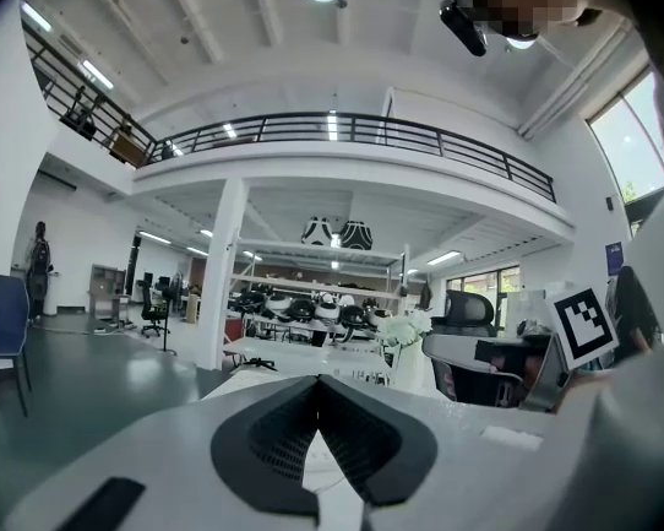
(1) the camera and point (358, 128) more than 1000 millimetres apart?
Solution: yes
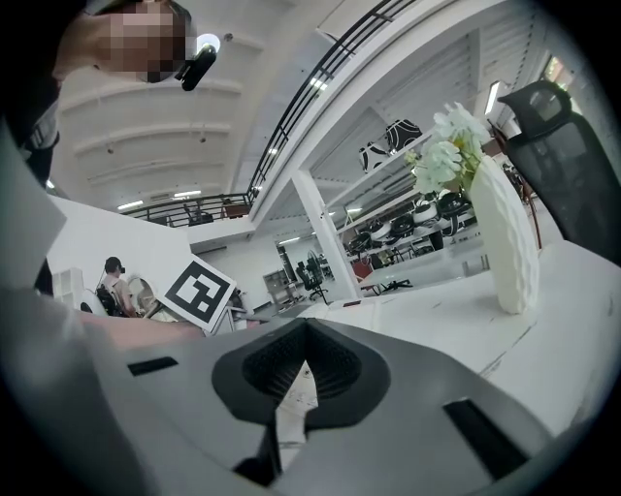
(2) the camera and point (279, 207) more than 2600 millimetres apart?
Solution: yes
